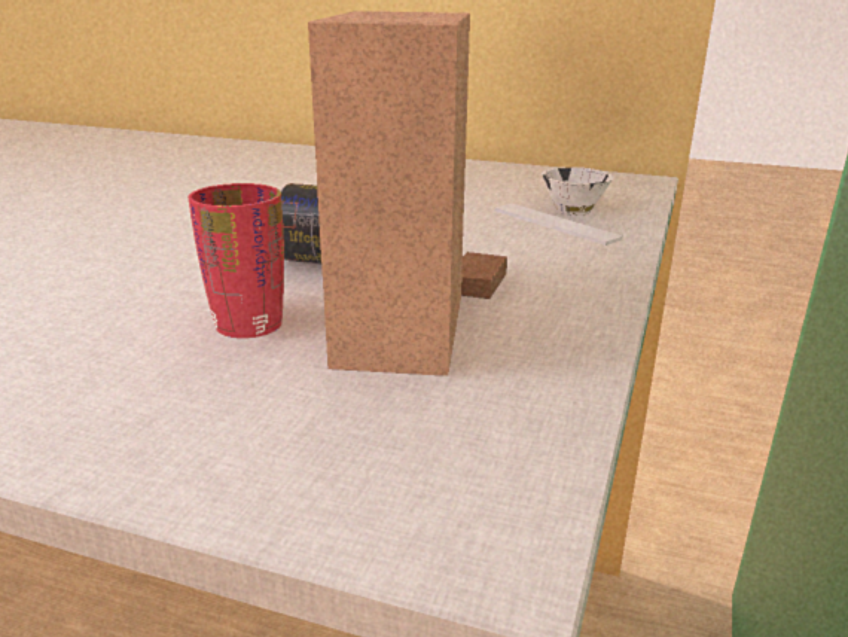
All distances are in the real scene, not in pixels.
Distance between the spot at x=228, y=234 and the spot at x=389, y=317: 13 cm
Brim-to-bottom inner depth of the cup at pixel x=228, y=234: 10 cm
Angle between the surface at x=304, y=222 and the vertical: 20 deg
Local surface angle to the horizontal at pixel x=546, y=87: 90 deg
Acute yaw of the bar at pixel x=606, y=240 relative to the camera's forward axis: 41 deg
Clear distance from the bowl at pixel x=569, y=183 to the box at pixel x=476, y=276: 20 cm
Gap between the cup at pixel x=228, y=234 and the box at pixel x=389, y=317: 5 cm
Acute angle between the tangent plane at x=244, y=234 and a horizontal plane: 89 deg
